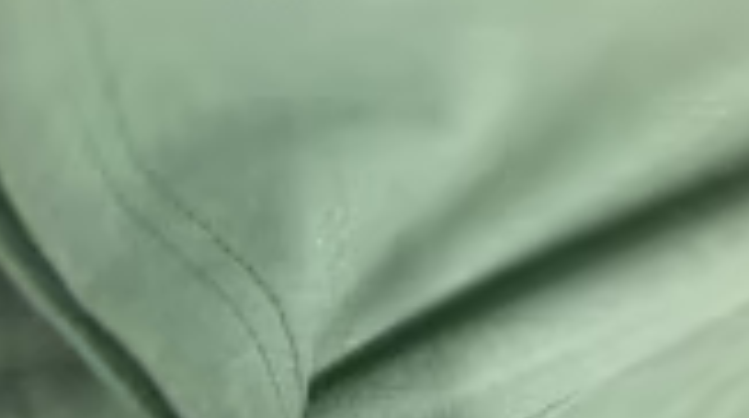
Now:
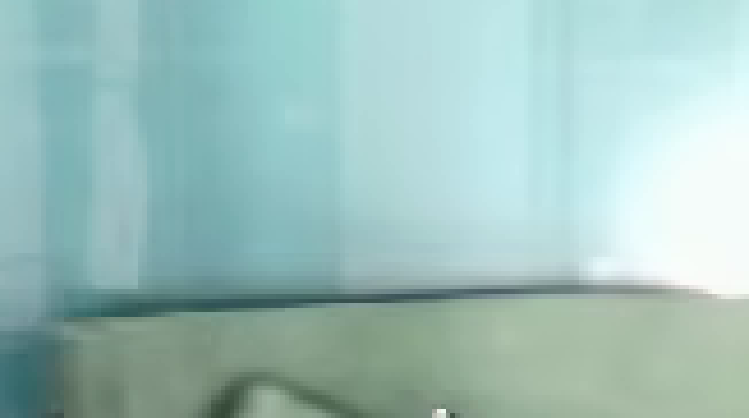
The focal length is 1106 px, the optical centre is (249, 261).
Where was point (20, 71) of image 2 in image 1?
out of view
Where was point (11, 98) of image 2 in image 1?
out of view
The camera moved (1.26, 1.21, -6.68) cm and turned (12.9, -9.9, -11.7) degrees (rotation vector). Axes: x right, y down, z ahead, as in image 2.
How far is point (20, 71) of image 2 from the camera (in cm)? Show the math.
Same point in image 1: out of view, so can't triangulate
Depth by eye ≈ 24.4 cm
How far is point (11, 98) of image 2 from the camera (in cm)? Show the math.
Same point in image 1: out of view, so can't triangulate
Depth by eye ≈ 24.4 cm
